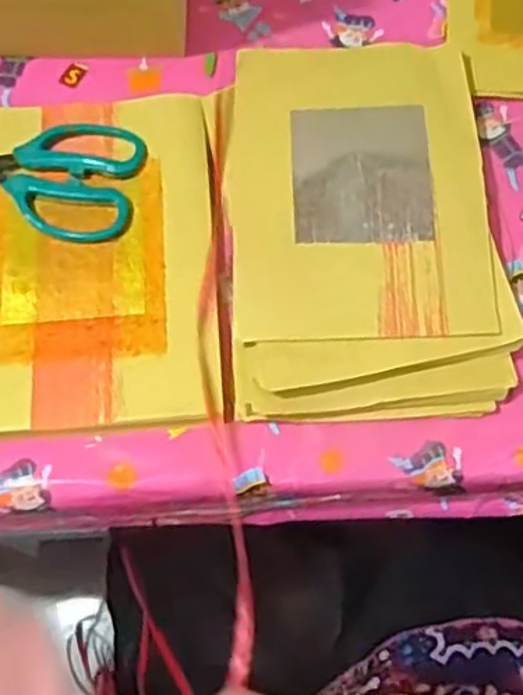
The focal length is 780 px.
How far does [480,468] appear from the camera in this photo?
0.472 m

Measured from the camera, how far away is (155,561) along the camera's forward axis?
0.842 metres

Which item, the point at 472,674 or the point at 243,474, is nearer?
the point at 243,474

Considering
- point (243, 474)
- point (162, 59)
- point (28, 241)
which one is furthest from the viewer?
point (162, 59)

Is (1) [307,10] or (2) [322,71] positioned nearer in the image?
(2) [322,71]

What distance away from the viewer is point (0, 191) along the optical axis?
20.90 inches

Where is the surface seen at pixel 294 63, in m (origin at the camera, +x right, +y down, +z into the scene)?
(0.024, -0.199, 0.540)

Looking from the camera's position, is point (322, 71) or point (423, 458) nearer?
point (423, 458)

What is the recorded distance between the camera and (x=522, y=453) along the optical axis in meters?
0.471

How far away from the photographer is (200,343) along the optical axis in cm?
48.9

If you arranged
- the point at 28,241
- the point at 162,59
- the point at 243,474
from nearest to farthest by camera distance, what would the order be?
the point at 243,474 < the point at 28,241 < the point at 162,59

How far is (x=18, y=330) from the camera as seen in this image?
499 mm

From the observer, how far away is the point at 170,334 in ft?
1.619

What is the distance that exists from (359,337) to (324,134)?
14.4 centimetres

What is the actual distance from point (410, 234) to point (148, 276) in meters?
0.170

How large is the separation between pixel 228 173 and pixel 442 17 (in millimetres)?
225

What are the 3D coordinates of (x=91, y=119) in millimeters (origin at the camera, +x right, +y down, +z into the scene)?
(-118, -160, 549)

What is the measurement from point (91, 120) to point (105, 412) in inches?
8.35

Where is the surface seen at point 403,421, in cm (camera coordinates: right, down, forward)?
(8.7, 4.5, 47.4)

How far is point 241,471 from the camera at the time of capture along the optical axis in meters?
0.472

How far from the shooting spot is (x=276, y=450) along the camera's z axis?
480 millimetres

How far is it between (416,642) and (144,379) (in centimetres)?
29.9

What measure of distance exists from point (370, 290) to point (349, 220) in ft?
0.159
